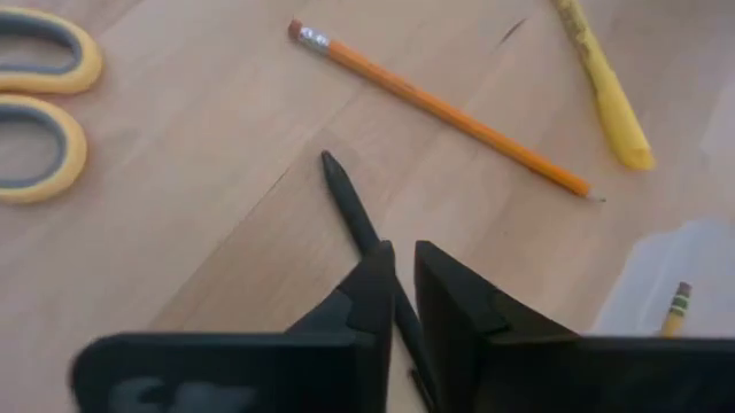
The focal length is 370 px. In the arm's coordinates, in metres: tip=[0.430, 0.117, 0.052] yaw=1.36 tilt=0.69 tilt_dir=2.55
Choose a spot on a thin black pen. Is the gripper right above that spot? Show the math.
Thin black pen: pixel (354, 215)
Where the gripper would land: (354, 281)
Error right in the image ≈ -0.002 m
Error up in the image ≈ 0.027 m
Image right, in the arm's axes = (cos(yaw), sin(yaw)) = (cos(1.36), sin(1.36)) = (0.209, 0.978)
Image up, in the arm's axes = (-sin(yaw), cos(yaw)) = (-0.978, 0.209)
Move = error right · image right + error up · image up = -0.002 · (0.209, 0.978) + 0.027 · (-0.978, 0.209) = (-0.027, 0.004) m
Target = tip + move = (0.430, 0.117) + (-0.027, 0.004) = (0.403, 0.121) m
Length of the move = √((-0.027)² + 0.004²) = 0.027 m
Lined up (within 0.02 m)? 0.027 ≥ 0.02, so no
